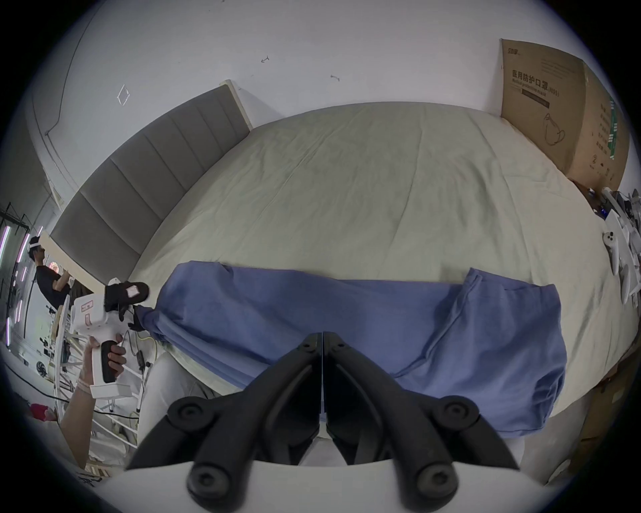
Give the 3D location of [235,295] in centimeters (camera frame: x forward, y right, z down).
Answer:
(26.4, -12.8, 5.7)

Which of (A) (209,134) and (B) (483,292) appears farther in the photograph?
(A) (209,134)

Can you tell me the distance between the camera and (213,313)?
25.5cm

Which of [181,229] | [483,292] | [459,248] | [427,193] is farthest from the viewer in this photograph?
[181,229]

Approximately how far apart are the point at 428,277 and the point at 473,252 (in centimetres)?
8.5

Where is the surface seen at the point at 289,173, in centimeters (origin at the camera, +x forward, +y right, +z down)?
(43.6, -7.5, -20.5)

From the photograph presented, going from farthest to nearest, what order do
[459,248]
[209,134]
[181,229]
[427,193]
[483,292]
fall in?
[209,134], [181,229], [427,193], [459,248], [483,292]

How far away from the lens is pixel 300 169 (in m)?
0.43

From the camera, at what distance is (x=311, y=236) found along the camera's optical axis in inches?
11.67

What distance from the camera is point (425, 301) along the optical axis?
190 millimetres

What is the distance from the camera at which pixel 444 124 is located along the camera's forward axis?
45.3 centimetres

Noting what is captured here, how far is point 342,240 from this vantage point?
277 mm

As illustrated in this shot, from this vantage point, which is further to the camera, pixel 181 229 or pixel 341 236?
pixel 181 229

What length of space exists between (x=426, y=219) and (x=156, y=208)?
0.83m

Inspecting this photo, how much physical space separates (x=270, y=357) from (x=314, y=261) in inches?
5.57

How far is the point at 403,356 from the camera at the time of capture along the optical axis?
16.0cm

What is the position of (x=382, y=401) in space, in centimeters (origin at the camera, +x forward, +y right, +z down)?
(4.8, 2.0, 4.8)

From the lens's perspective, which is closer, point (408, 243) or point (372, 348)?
point (372, 348)

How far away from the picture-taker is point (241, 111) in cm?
85.7

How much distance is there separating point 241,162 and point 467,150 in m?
0.73

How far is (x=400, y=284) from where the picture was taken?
0.21 metres

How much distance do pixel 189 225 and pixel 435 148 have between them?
68.0 centimetres

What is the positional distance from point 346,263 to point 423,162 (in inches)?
11.80
